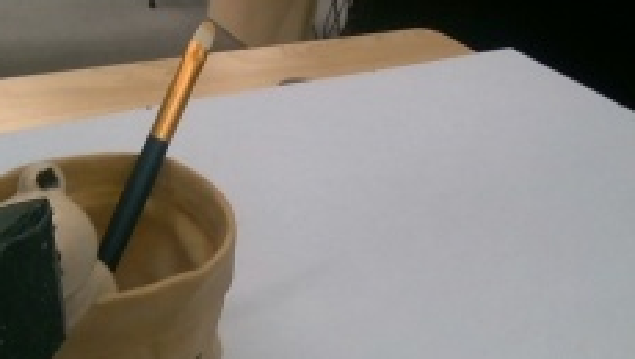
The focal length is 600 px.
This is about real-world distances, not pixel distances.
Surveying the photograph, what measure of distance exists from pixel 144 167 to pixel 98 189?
0.062ft

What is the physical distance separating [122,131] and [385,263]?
0.168 metres

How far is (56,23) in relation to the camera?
207.4cm

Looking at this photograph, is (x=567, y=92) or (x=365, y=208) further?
(x=567, y=92)

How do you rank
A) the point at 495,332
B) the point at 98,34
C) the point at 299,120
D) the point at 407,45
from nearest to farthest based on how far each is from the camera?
1. the point at 495,332
2. the point at 299,120
3. the point at 407,45
4. the point at 98,34

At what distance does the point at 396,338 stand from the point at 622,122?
1.166ft

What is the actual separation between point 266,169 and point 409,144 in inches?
4.37

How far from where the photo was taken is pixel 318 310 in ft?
0.858

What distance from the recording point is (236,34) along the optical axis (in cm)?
226.6

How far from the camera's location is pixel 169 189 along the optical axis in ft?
0.649

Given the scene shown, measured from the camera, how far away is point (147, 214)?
201 mm

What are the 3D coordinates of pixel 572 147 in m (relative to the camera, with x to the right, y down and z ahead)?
(0.189, -0.023, 0.454)

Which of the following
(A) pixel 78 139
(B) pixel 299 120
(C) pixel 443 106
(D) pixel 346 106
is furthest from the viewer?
(C) pixel 443 106

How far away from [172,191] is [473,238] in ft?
0.629

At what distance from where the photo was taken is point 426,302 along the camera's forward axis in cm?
28.1

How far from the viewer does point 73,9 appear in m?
2.200

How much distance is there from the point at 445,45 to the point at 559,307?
1.305ft

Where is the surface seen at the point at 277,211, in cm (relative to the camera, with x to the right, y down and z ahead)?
(-2.1, 1.7, 31.4)

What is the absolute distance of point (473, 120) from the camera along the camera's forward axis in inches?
18.07

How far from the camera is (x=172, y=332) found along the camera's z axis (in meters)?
0.160

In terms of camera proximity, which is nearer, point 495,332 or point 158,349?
point 158,349

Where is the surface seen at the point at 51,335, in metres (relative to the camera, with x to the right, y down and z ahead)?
(-0.040, 0.023, 0.086)

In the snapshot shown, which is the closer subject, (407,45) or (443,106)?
(443,106)
